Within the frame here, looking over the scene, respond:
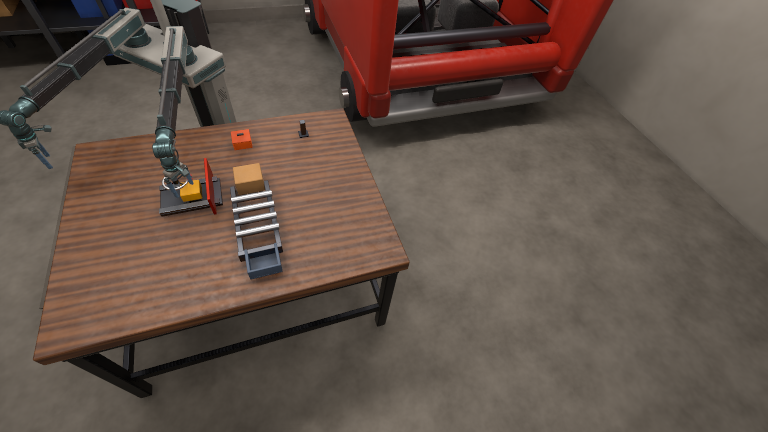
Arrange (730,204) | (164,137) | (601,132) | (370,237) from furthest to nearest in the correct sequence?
(601,132) > (730,204) > (370,237) > (164,137)

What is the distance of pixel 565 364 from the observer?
238.1 cm

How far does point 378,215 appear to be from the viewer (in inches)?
74.82

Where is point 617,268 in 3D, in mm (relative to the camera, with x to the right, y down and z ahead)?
(1810, 407, 2871)

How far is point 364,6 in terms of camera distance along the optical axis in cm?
251.4

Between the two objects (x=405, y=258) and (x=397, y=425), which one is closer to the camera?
(x=405, y=258)

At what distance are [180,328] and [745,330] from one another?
11.866ft

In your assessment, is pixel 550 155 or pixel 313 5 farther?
pixel 313 5

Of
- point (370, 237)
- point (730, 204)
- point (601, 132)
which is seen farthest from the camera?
point (601, 132)

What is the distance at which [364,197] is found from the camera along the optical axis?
1965mm

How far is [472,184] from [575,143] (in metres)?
1.335

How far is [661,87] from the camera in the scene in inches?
144.89

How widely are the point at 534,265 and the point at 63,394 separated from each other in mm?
3066

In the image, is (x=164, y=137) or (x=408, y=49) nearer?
(x=164, y=137)

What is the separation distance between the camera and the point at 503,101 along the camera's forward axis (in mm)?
3448

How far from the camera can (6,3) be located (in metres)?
3.307

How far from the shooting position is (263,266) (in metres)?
1.649

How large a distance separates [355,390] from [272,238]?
1.071 m

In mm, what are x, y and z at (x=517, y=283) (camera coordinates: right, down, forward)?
(977, 494, 2710)

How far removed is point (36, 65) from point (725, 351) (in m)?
6.437

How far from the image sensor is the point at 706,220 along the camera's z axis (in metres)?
3.269

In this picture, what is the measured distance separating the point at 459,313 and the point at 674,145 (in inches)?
116.81

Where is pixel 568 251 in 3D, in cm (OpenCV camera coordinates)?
(145.8, 28.1, 292.7)
